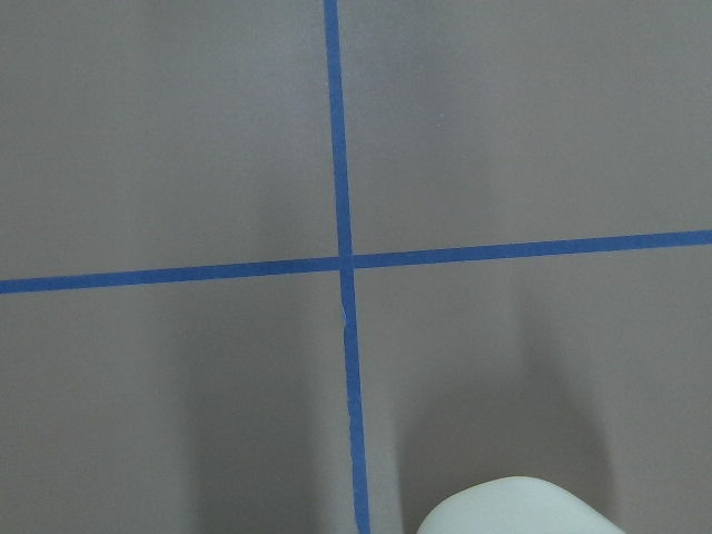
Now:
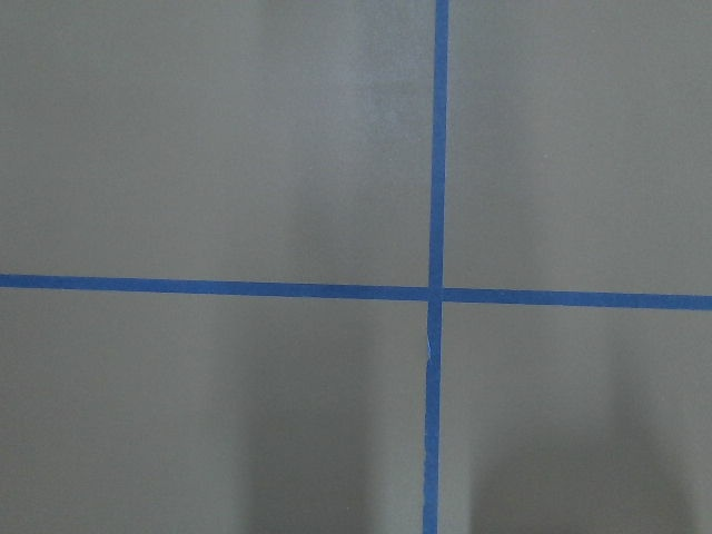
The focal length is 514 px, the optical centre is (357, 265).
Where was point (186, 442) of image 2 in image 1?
[112, 435]
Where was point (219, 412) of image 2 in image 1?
[143, 401]
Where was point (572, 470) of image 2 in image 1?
[489, 416]
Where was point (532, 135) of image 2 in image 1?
[427, 96]
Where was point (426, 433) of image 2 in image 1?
[349, 398]
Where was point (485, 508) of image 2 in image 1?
[411, 463]
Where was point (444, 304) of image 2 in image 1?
[355, 271]
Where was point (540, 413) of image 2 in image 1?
[455, 366]
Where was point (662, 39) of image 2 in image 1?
out of view
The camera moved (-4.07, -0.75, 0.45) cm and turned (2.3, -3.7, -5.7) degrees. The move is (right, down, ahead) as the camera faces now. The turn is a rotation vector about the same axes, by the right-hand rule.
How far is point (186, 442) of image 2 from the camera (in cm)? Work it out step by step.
Match in image 1: (112, 435)
Lens distortion: small
With the camera's turn undone = (112, 435) rotated by (-2.3, 3.7, 5.7) degrees = (132, 430)
Disparity in x = 132 − 186 = -54 px
Pixels from centre = 132 − 357 = -225 px
Depth = (focal length × move right − pixels from centre × move ahead) / disparity = (514 × (-4.07) − (-225) × 0.45) / (-54) = (-2091.98 − (-101.25)) / (-54) = -1990.73 / (-54) = 36.9 cm
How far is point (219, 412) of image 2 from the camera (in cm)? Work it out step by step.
Match in image 1: (143, 401)
Lens distortion: small
With the camera's turn undone = (143, 401) rotated by (-2.3, 3.7, 5.7) degrees = (166, 399)
Disparity in x = 166 − 219 = -53 px
Pixels from centre = 166 − 357 = -191 px
Depth = (focal length × move right − pixels from centre × move ahead) / disparity = (514 × (-4.07) − (-191) × 0.45) / (-53) = (-2091.98 − (-85.95)) / (-53) = -2006.03 / (-53) = 37.8 cm
